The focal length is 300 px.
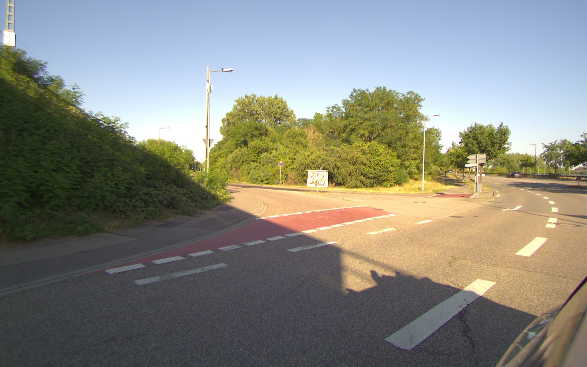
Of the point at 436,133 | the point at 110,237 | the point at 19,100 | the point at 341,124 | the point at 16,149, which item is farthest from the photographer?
the point at 341,124

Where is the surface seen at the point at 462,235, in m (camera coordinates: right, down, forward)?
(4.70, 1.44, 8.24)

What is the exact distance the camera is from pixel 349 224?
9731mm

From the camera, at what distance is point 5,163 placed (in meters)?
6.83

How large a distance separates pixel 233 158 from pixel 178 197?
36.6m

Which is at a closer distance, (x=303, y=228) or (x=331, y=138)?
(x=303, y=228)

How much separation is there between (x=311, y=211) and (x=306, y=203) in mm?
3117

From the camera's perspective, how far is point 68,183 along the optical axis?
7.69 metres

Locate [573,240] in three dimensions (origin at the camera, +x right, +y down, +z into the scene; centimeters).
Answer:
(737, 150, 787)

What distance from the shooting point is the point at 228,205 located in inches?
543

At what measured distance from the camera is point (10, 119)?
8.63 metres

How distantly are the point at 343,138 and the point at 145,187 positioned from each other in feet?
150

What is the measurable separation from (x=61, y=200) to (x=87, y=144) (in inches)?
88.1

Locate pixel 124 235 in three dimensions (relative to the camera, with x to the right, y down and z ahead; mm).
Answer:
(-3917, 1281, 7224)

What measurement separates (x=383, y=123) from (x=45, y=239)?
40813 mm

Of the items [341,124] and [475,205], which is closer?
[475,205]

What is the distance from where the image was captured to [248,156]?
45.8 metres

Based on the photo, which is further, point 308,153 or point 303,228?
point 308,153

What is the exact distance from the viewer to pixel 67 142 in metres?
8.71

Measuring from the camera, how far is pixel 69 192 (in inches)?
297

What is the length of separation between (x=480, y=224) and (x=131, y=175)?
11.6m

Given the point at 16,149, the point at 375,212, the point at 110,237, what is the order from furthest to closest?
the point at 375,212, the point at 16,149, the point at 110,237

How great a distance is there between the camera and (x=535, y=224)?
10325 mm
